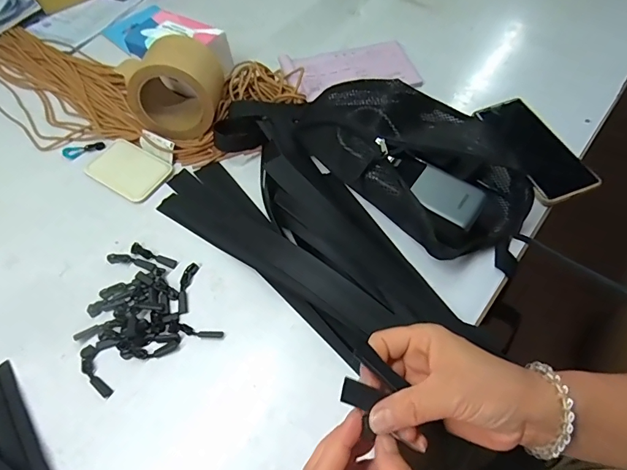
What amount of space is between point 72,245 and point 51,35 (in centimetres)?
44.2

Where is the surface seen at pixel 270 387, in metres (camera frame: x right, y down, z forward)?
(-0.040, 0.143, 0.389)

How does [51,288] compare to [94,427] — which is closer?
[94,427]

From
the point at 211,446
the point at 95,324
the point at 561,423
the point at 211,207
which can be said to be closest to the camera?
the point at 561,423

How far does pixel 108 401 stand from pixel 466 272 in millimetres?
378

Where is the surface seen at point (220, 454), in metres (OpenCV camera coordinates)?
(-0.080, 0.191, 0.361)

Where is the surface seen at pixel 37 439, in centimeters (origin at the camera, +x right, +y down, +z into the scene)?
(-24.6, 18.2, 37.0)

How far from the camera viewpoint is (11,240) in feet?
1.62

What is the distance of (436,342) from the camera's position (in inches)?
11.76

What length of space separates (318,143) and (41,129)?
0.40m

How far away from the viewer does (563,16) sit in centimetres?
103.9

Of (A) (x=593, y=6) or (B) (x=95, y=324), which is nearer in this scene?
(B) (x=95, y=324)

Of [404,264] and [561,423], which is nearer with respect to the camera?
[561,423]

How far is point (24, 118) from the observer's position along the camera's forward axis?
601 millimetres

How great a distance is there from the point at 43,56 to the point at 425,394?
2.429ft

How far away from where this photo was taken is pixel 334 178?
1.676 ft

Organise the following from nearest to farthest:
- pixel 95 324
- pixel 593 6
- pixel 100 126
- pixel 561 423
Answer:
pixel 561 423 → pixel 95 324 → pixel 100 126 → pixel 593 6

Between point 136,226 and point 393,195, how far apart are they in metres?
0.30

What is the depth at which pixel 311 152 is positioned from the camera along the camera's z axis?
1.721ft

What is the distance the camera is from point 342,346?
0.40 m

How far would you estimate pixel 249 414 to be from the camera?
0.38 m

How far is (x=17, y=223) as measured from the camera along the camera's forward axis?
50.5 centimetres

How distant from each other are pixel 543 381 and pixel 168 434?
1.027ft
